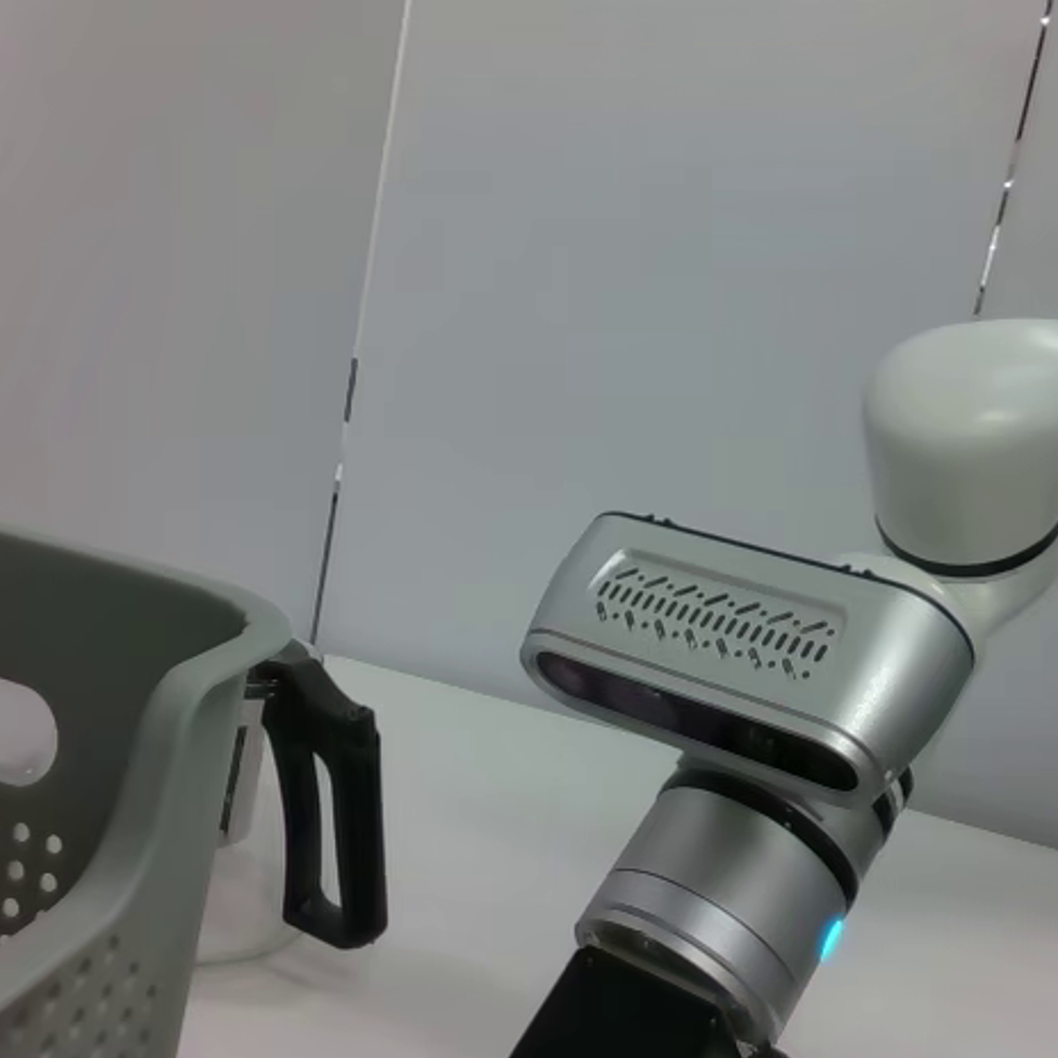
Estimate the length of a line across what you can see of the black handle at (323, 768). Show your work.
Actual size ~ 11.3 cm
Opposite edges: (308, 653), (347, 947)
Size in pixels = sqrt((347 - 308)**2 + (947 - 653)**2) = 297 px
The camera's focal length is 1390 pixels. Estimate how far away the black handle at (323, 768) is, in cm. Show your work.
Distance from the camera = focal length * actual size / size in pixels = 1390 * 11.3 / 297 = 52.9 cm
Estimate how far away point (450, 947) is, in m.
0.588
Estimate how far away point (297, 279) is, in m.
0.838
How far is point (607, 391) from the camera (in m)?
0.899
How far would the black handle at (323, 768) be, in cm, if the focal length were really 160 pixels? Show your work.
Distance from the camera = focal length * actual size / size in pixels = 160 * 11.3 / 297 = 6.1 cm
